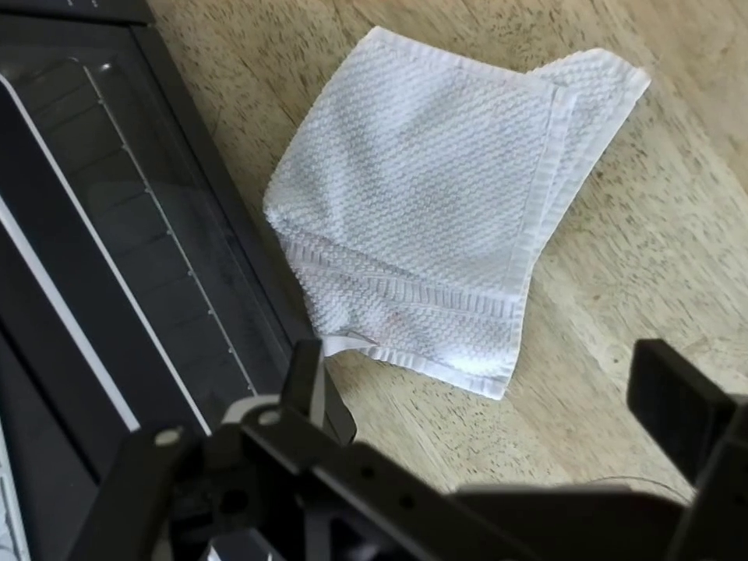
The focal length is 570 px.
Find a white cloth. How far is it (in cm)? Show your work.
Pixel: (446, 149)
Endpoints: (358, 349), (490, 65)
Span in pixels = sqrt((490 - 358)**2 + (349 - 65)**2) = 313 px
Real span ~ 19.5 cm
Depth = focal length * real span / span in pixels = 570 * 19.5 / 313 = 35.5 cm
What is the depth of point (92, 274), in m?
0.19
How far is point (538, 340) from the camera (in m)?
0.38
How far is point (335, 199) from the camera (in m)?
0.35
